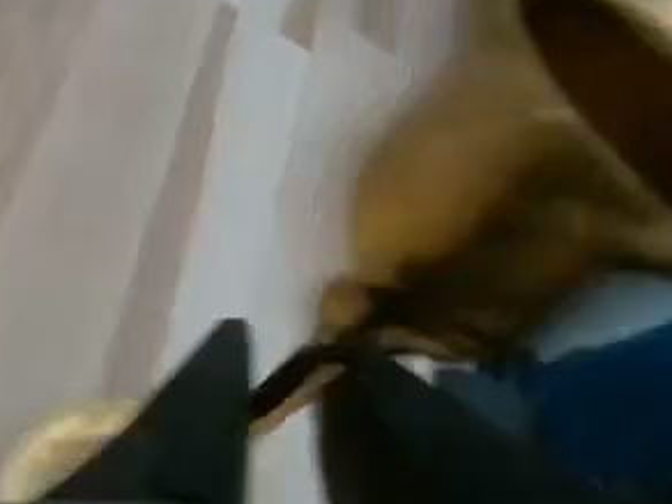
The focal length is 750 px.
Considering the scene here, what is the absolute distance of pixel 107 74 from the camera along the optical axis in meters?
0.265

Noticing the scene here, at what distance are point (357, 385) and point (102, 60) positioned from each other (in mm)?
219

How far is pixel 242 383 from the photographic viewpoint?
8.4 cm

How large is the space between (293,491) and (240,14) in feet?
0.648

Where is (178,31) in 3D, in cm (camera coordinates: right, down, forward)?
(-6.4, -9.0, 29.5)

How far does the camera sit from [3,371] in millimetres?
207

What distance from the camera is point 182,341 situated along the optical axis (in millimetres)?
250

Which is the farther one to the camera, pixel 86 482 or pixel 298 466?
pixel 298 466

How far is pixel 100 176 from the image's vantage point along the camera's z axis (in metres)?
0.249

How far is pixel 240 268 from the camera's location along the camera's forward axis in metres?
0.276

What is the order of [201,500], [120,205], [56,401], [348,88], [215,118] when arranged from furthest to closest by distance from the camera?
[348,88], [215,118], [120,205], [56,401], [201,500]

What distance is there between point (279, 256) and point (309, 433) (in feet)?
0.220

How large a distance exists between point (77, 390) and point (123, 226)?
0.194 ft

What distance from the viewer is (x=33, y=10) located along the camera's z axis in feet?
0.833

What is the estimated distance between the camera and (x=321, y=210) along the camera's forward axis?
1.025 ft

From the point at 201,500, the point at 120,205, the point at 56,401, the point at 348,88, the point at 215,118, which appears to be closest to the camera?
the point at 201,500

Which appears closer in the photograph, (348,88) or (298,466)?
(298,466)

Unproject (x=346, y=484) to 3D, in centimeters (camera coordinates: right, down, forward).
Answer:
(0.1, 2.7, 9.0)

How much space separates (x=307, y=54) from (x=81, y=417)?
198 millimetres

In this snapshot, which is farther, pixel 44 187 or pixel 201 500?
pixel 44 187

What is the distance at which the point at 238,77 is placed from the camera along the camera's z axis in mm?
308

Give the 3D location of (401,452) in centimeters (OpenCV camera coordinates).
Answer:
(0.6, 1.8, 7.1)
